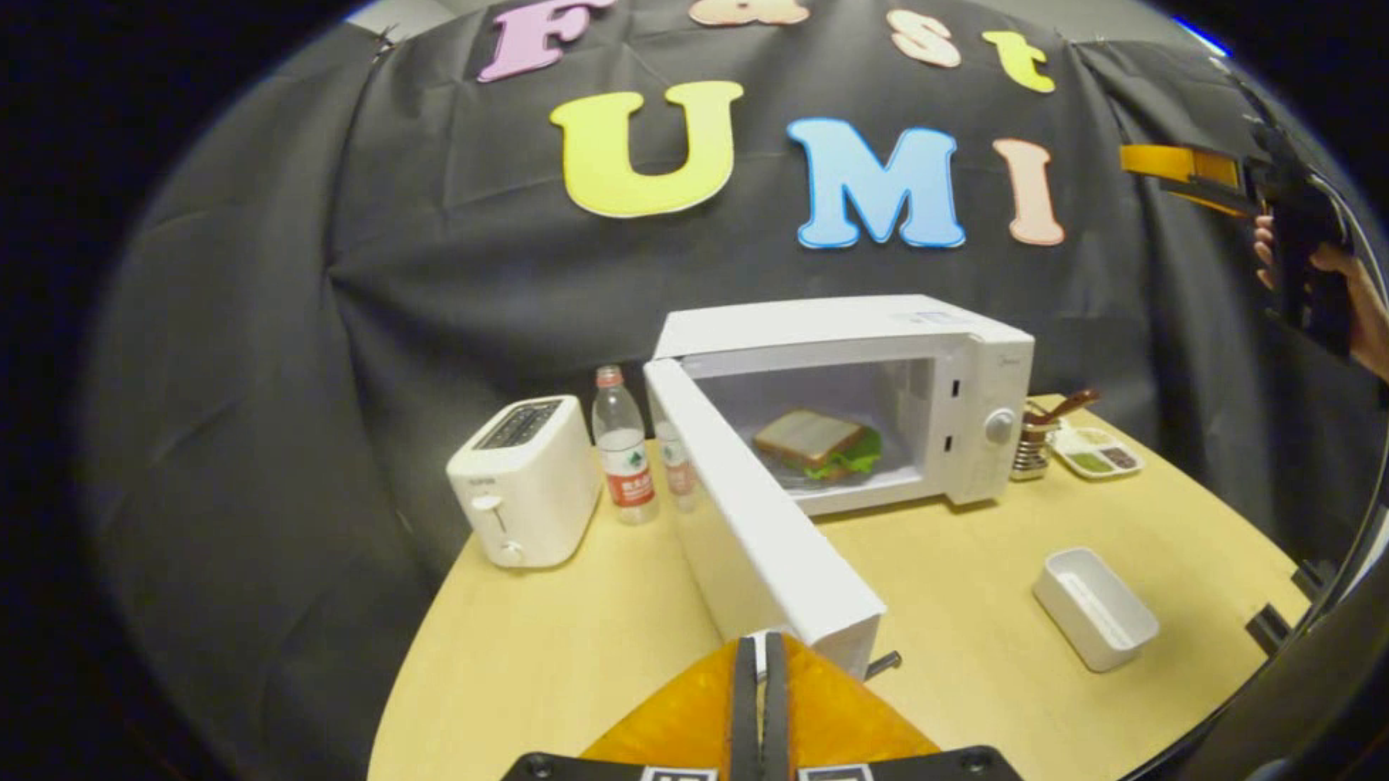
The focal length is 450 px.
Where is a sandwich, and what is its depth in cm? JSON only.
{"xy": [818, 443], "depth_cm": 61.4}
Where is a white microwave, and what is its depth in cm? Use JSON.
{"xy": [787, 354], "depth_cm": 46.2}
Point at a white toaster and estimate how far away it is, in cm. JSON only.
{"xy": [521, 472], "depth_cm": 44.8}
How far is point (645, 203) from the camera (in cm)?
67.2
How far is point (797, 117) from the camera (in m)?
0.643
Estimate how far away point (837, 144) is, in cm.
68.0
